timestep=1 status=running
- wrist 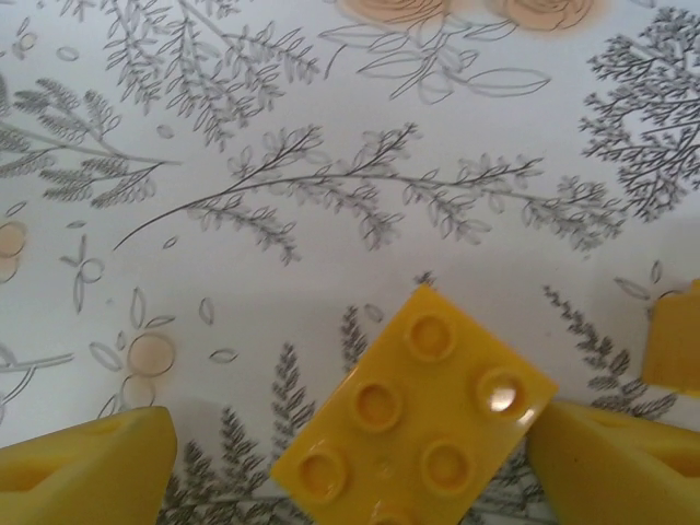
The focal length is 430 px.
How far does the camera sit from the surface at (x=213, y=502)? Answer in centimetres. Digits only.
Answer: 9.9
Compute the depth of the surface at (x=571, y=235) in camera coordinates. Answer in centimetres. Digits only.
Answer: 10.1
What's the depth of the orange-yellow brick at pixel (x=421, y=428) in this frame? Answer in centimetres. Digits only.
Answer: 7.8
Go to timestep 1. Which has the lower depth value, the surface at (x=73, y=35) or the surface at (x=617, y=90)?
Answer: surface at (x=617, y=90)
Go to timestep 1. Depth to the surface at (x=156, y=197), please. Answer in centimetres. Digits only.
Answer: 11.9
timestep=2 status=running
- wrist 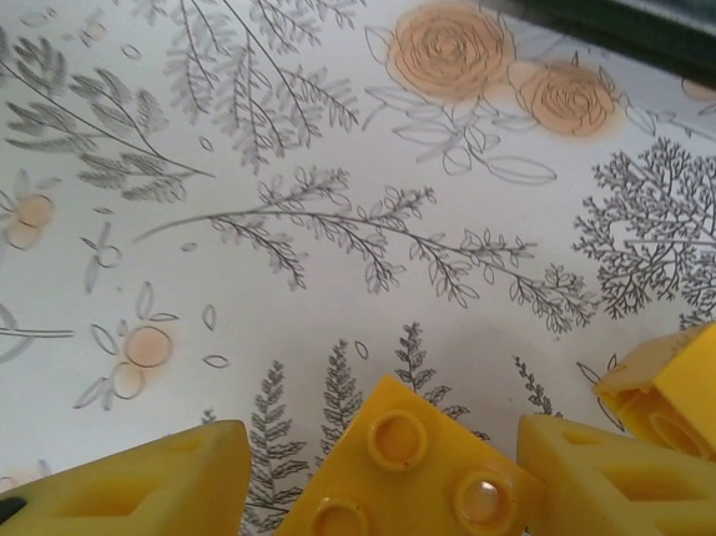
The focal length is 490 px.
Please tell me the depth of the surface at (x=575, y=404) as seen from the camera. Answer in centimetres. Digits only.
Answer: 12.3
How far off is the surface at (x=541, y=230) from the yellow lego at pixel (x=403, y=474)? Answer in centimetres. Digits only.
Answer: 8.4
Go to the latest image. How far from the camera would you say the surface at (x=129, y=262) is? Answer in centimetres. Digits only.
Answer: 14.2
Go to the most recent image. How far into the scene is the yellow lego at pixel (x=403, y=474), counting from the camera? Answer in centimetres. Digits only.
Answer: 8.3
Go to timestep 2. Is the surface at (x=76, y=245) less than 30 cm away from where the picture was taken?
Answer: yes
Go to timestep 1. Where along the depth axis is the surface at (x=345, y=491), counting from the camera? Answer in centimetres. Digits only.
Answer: 7.8
